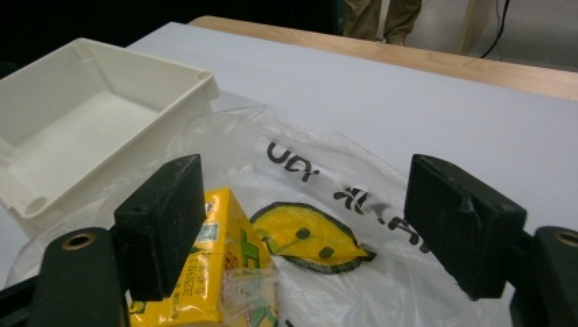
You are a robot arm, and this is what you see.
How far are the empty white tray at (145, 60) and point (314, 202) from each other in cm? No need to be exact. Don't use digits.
twenty-seven centimetres
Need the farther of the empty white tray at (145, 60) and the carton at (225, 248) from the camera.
the empty white tray
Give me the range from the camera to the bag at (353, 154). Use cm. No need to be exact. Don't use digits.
twenty-two centimetres
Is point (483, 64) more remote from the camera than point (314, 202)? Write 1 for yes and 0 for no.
1
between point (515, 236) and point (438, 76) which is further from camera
point (438, 76)
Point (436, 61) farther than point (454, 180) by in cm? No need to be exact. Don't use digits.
thirty-three centimetres
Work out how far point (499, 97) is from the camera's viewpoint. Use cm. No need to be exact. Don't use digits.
thirty-one centimetres
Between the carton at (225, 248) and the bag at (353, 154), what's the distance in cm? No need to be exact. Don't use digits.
thirteen centimetres
